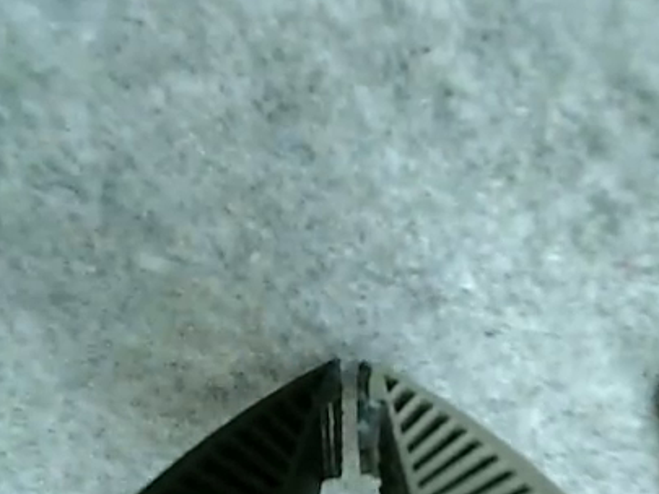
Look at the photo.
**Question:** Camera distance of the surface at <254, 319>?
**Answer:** 12 cm

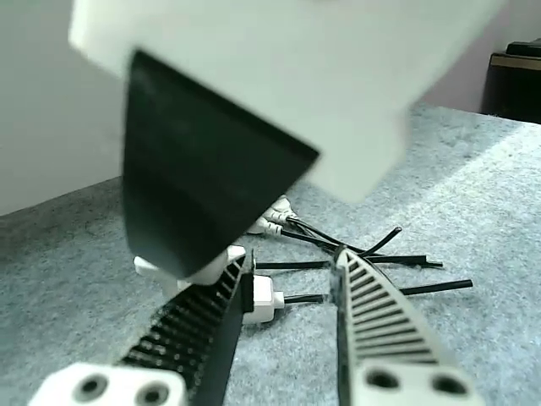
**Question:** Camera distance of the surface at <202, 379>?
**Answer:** 8 cm

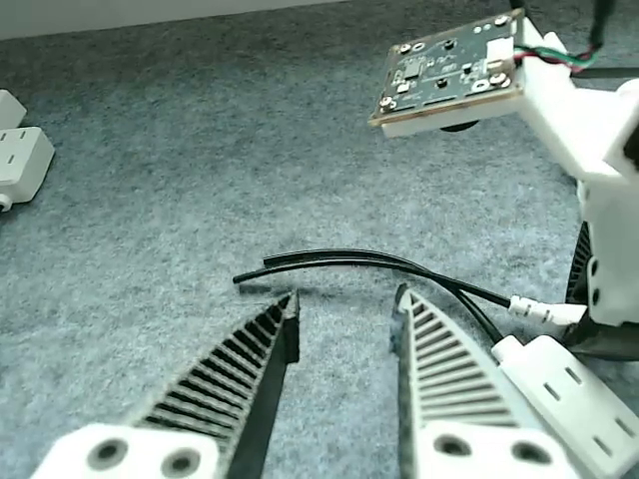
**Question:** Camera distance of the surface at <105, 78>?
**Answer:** 32 cm

